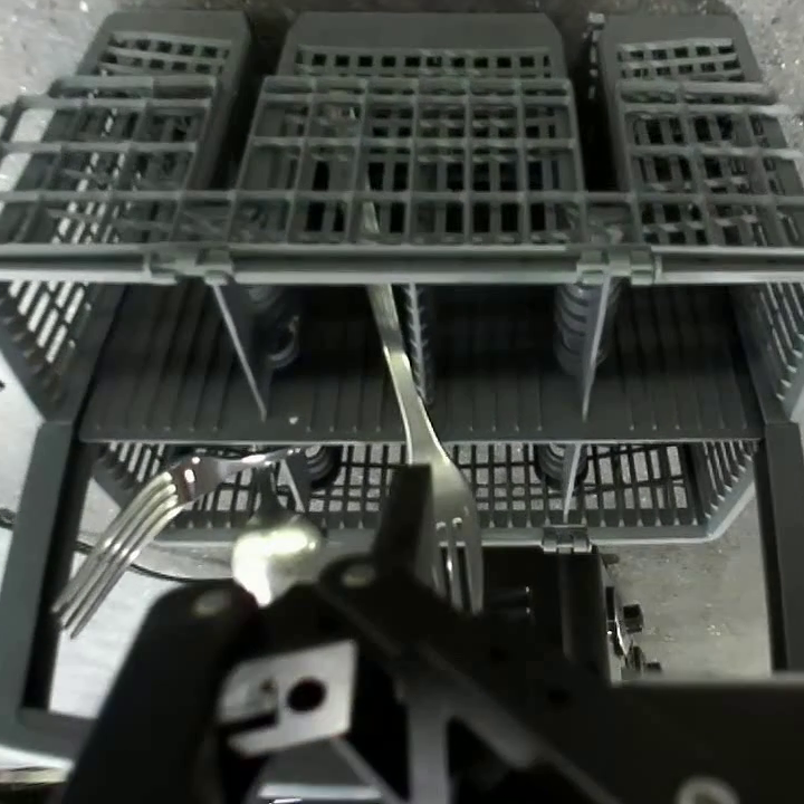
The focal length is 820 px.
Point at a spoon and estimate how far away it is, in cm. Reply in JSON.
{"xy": [279, 545], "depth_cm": 30.5}
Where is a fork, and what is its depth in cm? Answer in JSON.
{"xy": [194, 476], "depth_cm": 25.8}
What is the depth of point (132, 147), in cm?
21.7
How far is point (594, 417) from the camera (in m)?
0.261
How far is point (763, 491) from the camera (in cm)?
24.8
